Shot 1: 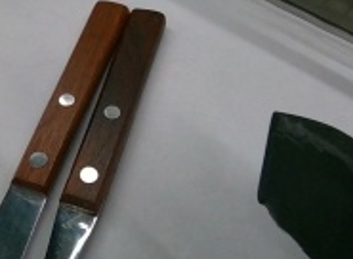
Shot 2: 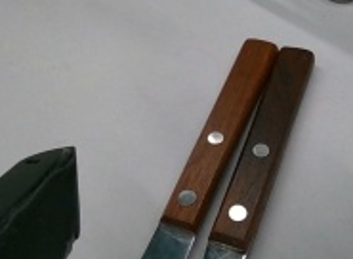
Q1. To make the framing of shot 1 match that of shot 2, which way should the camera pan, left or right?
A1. left

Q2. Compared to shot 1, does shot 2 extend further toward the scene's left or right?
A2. left

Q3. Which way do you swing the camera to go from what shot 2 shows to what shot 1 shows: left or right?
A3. right

